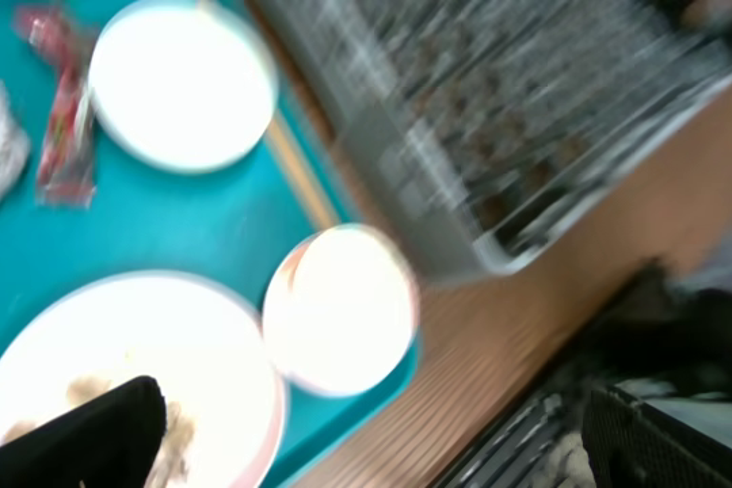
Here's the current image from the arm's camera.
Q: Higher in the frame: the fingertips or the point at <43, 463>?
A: The fingertips
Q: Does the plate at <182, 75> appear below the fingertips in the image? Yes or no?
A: No
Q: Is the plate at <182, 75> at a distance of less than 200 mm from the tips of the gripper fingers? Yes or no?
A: No
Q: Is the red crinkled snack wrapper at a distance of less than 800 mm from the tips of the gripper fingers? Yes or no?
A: Yes
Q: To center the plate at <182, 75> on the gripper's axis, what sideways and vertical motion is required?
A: Left 136 mm, up 44 mm
